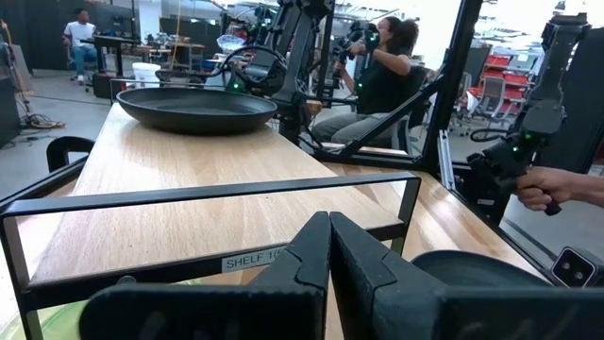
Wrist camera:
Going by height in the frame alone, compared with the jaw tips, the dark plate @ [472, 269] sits lower.
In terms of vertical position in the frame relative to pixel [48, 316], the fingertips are further up.
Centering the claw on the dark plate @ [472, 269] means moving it 206 millimetres right and 195 millimetres down.
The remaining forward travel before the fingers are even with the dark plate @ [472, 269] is 230 millimetres.
